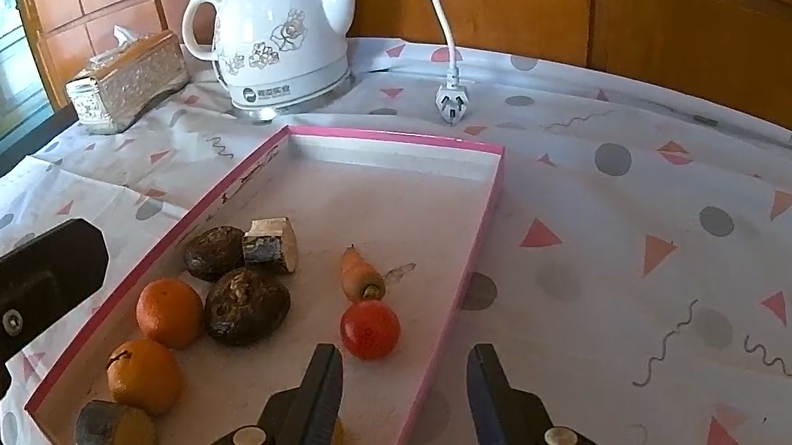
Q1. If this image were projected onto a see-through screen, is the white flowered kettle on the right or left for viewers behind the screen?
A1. right

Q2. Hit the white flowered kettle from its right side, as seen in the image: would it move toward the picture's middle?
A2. no

